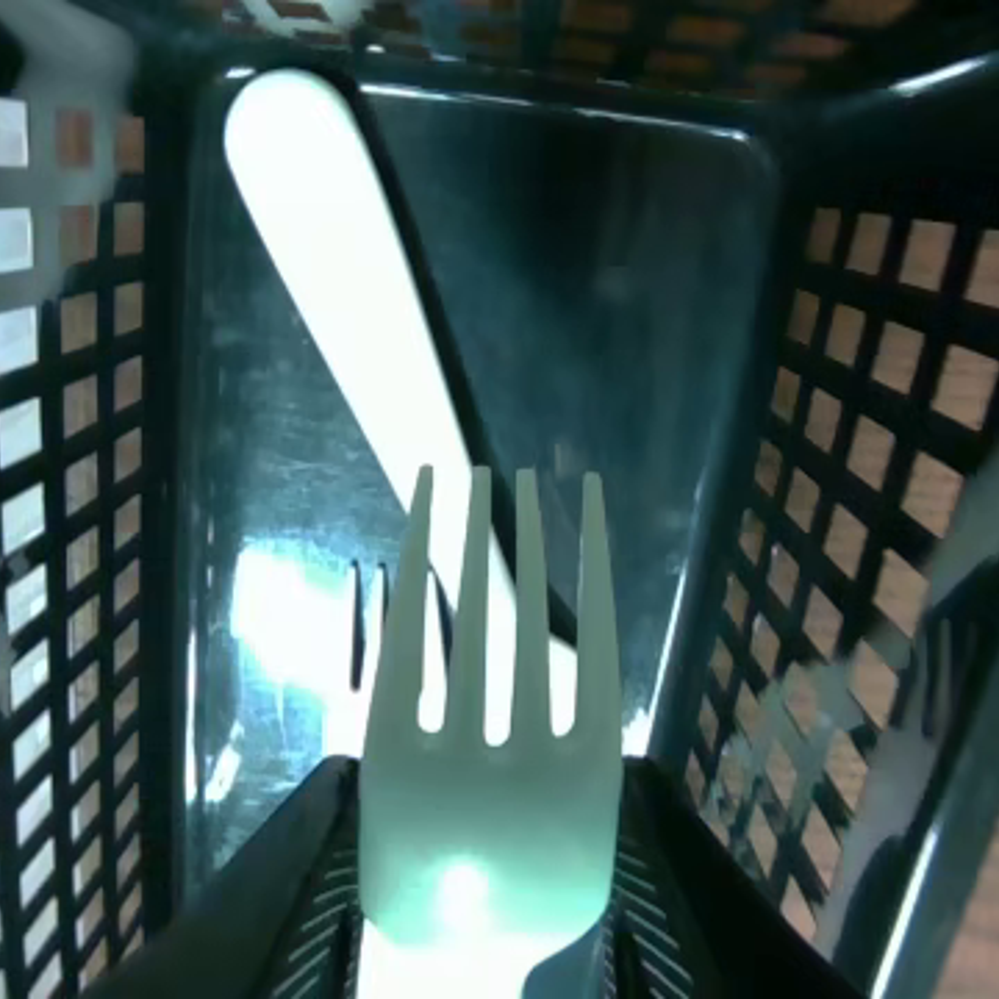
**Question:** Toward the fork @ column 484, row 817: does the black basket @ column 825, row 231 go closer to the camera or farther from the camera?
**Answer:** Closer

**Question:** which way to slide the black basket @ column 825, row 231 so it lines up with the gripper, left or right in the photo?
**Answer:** Left

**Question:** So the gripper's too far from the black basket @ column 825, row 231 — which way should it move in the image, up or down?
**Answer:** Up

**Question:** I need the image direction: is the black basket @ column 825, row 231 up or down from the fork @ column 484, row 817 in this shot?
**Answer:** Up

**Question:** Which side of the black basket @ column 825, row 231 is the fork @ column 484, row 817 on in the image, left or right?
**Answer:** Left

